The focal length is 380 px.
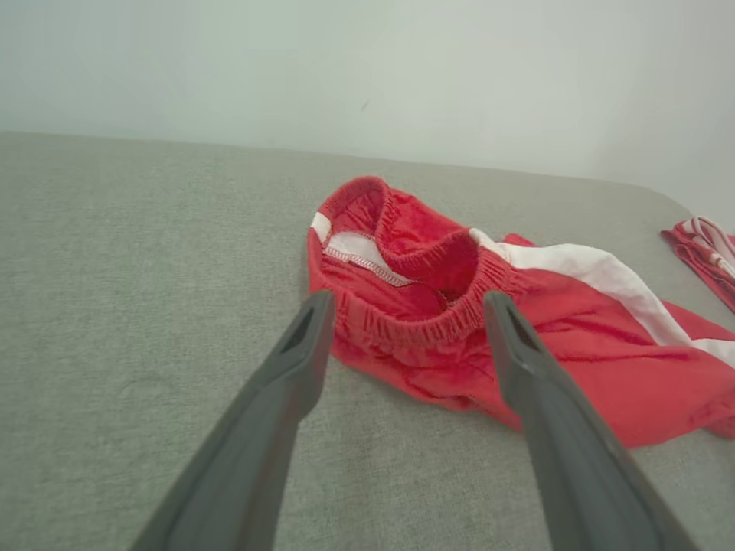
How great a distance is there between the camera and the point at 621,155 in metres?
0.713

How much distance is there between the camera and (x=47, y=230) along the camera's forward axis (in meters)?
0.230

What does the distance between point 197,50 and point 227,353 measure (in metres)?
0.414

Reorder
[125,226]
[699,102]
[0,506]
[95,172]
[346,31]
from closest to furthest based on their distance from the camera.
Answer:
1. [0,506]
2. [125,226]
3. [95,172]
4. [346,31]
5. [699,102]

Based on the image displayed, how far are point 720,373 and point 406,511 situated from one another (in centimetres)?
24.3

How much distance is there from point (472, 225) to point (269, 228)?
6.78 inches

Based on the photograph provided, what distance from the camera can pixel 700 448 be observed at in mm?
214

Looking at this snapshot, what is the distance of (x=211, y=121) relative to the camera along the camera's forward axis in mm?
502

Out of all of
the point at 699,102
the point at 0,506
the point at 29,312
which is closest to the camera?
the point at 0,506

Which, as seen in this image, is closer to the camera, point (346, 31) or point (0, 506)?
point (0, 506)

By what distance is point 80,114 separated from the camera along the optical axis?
460 mm

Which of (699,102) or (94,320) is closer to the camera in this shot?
(94,320)

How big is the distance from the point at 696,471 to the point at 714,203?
1.066m

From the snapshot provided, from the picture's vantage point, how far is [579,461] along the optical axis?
5.8 centimetres

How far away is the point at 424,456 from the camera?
0.581ft

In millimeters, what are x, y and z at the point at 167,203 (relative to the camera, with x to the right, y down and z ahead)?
(-139, -51, 268)

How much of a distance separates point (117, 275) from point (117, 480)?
11.3cm

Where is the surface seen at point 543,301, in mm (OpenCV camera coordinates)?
(102, 15, 204)

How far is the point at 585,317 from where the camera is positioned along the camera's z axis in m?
0.223

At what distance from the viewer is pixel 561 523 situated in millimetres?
58

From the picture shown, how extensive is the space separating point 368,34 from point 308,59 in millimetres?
82

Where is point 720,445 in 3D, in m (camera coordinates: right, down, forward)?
(0.242, 0.117, 0.219)

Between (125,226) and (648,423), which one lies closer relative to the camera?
(648,423)
